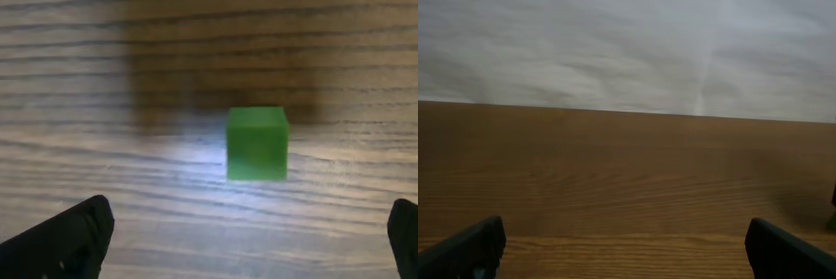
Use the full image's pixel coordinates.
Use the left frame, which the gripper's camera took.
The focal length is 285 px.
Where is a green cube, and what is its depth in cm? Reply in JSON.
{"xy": [257, 144], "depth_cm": 11.9}
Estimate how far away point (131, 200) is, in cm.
15.9
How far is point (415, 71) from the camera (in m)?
0.14
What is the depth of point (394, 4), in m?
0.13
